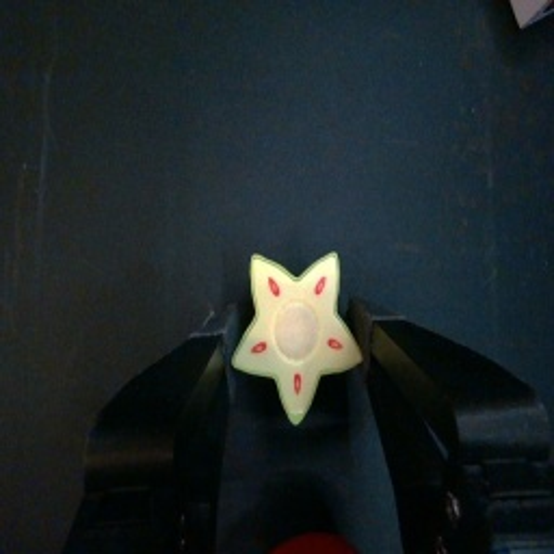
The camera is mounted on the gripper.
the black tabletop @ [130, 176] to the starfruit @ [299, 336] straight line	93 millimeters
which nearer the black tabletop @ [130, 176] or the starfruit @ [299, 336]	the starfruit
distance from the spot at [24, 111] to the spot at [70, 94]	20 millimeters
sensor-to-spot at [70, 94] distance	153 millimeters
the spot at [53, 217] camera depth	146 millimeters
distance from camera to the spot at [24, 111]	150 millimeters
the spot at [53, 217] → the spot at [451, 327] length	182 millimeters
